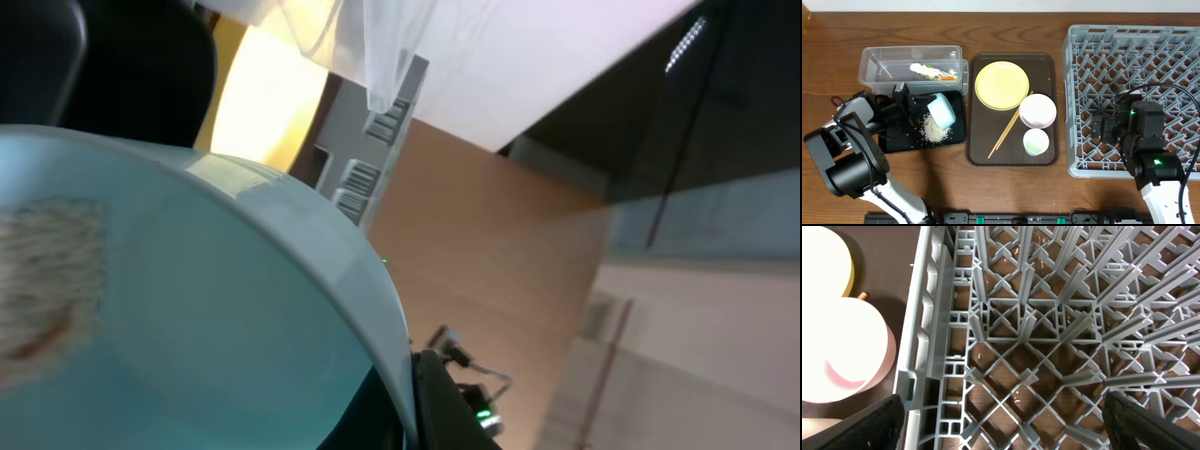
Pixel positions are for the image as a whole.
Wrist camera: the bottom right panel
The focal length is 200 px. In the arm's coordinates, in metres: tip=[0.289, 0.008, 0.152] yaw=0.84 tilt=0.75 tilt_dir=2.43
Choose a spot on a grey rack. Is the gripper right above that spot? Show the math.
Grey rack: pixel (1007, 350)
Spot straight below the gripper: (1001, 407)
Gap right in the picture ≈ 0.008 m
Gap up in the picture ≈ 0.068 m
Picture right, in the arm's axes = (cos(yaw), sin(yaw)) = (cos(0.84), sin(0.84)) = (0.667, 0.745)
Picture up, in the arm's axes = (-sin(yaw), cos(yaw)) = (-0.745, 0.667)
Move = gap right × picture right + gap up × picture up = 0.008 × (0.667, 0.745) + 0.068 × (-0.745, 0.667) = (-0.045, 0.051) m
Goal = tip + move = (0.289, 0.008) + (-0.045, 0.051) = (0.244, 0.059) m
Distance to move = √((-0.045)² + 0.051²) = 0.068 m
Lined up (within 0.02 m)? 0.068 ≥ 0.02, so no
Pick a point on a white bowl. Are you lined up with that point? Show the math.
White bowl: pixel (839, 350)
Spot straight below the gripper: (1001, 407)
Gap right in the picture ≈ -0.215 m
Gap up in the picture ≈ 0.068 m
Picture right, in the arm's axes = (cos(yaw), sin(yaw)) = (cos(0.84), sin(0.84)) = (0.667, 0.745)
Picture up, in the arm's axes = (-sin(yaw), cos(yaw)) = (-0.745, 0.667)
Move = gap right × picture right + gap up × picture up = -0.215 × (0.667, 0.745) + 0.068 × (-0.745, 0.667) = (-0.194, -0.115) m
Goal = tip + move = (0.289, 0.008) + (-0.194, -0.115) = (0.095, -0.107) m
Distance to move = √((-0.194)² + (-0.115)²) = 0.226 m
Lined up (within 0.02 m)? 0.226 ≥ 0.02, so no
